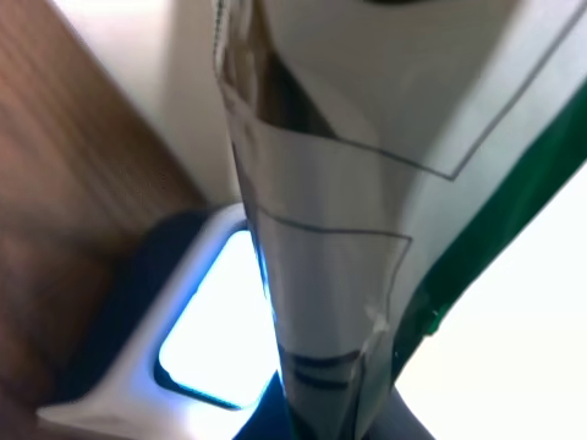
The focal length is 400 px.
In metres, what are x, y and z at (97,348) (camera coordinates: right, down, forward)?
(-0.090, 0.060, 0.189)

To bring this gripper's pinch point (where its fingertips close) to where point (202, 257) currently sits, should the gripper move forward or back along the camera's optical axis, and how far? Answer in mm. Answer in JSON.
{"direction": "forward", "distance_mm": 85}

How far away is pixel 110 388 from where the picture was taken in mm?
161

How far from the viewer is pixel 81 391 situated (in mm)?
173

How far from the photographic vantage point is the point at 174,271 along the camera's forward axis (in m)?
0.178

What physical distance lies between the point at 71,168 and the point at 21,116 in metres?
0.032

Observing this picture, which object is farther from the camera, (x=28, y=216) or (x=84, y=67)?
(x=84, y=67)

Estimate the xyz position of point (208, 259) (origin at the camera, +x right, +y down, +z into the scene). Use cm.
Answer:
(-3.8, 1.8, 18.1)

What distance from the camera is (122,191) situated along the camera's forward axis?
242 millimetres

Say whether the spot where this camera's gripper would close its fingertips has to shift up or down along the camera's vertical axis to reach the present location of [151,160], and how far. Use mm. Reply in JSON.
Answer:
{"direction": "up", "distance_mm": 72}

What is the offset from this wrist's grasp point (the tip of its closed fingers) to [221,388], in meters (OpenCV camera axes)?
(-0.040, 0.046, 0.098)

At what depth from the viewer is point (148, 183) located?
256mm

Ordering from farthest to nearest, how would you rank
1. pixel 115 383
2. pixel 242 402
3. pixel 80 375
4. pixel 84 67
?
pixel 84 67 > pixel 242 402 > pixel 80 375 > pixel 115 383

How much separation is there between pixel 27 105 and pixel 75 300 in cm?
10.1

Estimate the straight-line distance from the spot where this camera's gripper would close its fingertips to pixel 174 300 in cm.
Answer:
9.7

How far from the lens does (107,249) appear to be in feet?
0.753

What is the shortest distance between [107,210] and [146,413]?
4.57 inches

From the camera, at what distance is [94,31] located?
221 millimetres

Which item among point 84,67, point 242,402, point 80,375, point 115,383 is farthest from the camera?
point 84,67

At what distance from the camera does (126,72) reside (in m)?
0.236

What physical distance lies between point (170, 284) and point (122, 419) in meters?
0.057

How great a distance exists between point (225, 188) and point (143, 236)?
6.7 cm

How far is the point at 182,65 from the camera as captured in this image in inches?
8.62

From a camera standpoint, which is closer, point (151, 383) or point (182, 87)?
point (151, 383)

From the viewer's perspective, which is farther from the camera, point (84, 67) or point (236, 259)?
point (84, 67)

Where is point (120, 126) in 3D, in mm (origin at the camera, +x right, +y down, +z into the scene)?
(-104, -56, 245)

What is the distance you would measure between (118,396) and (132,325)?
2.8 cm
